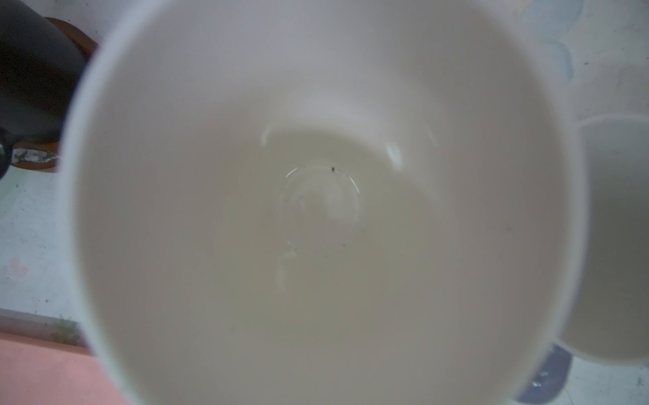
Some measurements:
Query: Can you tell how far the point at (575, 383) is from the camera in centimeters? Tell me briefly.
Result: Roughly 17.3 cm from the viewpoint.
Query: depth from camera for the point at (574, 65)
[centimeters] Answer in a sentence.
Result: It's about 17.7 cm away.
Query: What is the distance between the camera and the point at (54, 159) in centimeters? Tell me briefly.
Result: 17.1 cm.
